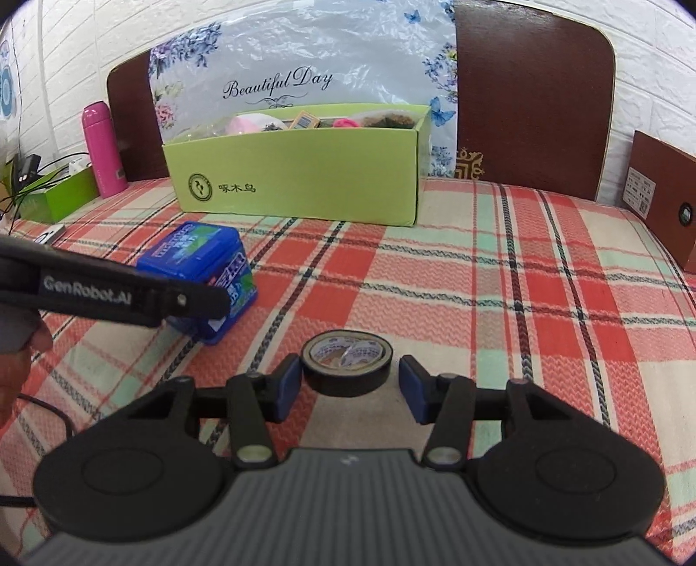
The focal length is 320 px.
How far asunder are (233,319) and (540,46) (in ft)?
1.403

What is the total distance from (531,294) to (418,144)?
14.3cm

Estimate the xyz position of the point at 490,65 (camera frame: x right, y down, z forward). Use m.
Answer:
(0.165, -0.257, 0.289)

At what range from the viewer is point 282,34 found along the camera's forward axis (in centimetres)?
32.5

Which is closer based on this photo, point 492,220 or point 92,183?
point 492,220

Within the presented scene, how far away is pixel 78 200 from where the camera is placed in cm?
46.0

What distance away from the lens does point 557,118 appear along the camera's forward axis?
0.977ft

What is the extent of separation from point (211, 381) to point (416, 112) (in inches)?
13.94

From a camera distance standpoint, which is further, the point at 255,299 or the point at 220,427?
the point at 255,299

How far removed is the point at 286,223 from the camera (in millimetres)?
304

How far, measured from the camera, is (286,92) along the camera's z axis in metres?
0.376

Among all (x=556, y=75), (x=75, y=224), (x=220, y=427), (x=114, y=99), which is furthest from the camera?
(x=114, y=99)

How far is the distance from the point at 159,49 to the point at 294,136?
1.306 feet

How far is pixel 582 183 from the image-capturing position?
331 mm

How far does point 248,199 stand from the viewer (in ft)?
1.021

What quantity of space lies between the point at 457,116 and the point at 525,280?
23.6cm

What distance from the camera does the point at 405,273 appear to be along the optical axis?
0.778 feet

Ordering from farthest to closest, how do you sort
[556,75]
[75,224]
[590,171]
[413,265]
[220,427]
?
[75,224]
[590,171]
[556,75]
[413,265]
[220,427]

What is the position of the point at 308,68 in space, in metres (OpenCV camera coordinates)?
(-0.053, -0.278, 0.349)

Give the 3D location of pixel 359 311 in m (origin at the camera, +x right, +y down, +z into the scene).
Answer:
(0.007, 0.017, 0.207)

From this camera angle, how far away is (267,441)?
62mm

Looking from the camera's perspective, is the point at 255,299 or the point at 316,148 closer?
the point at 255,299

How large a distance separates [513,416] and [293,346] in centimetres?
13.8
